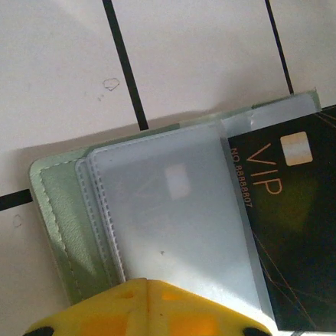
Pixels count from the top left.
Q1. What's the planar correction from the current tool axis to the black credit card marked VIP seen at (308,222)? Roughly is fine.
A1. right by 5cm, up by 2cm

